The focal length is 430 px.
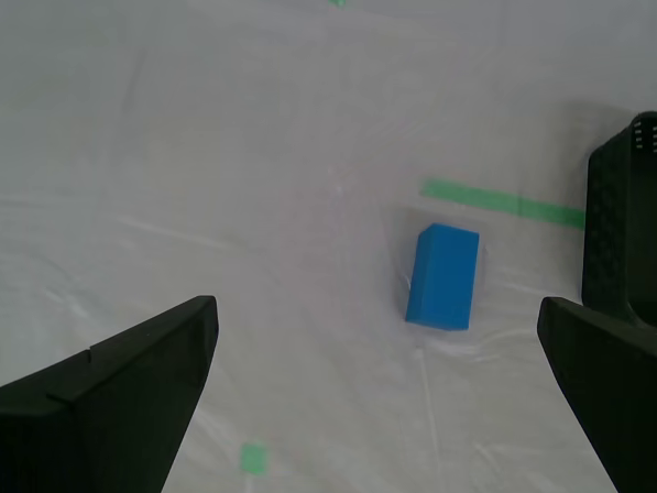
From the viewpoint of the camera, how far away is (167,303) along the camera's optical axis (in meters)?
0.34

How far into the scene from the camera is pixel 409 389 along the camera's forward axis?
35.5 cm

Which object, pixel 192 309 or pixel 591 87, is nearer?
pixel 192 309

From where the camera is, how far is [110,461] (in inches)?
2.60

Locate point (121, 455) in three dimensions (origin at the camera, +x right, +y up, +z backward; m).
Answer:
(-0.033, -0.033, -0.069)

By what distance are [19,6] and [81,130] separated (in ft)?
0.45

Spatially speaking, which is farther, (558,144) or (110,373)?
(558,144)

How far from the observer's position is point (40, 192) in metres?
0.35

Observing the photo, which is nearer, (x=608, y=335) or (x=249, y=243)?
(x=608, y=335)

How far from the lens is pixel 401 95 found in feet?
1.32

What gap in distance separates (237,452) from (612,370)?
1.009 feet

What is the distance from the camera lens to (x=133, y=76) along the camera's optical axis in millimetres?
383

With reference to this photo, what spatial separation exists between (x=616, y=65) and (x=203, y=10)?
41.8 cm

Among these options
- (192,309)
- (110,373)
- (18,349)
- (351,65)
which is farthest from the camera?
(351,65)

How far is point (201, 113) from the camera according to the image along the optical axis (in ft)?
1.25

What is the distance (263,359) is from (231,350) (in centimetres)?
2.6

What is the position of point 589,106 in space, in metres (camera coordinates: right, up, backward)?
(0.260, 0.140, -0.420)

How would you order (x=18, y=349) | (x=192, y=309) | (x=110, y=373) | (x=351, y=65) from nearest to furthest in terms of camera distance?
(x=110, y=373), (x=192, y=309), (x=18, y=349), (x=351, y=65)

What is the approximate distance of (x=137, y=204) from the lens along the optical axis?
0.36 meters

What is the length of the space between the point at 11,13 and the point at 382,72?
0.34 metres

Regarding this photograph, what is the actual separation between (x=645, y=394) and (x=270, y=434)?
0.30 metres

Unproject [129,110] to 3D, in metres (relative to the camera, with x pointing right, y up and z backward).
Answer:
(-0.174, 0.119, -0.376)

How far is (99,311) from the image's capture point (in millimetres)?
338
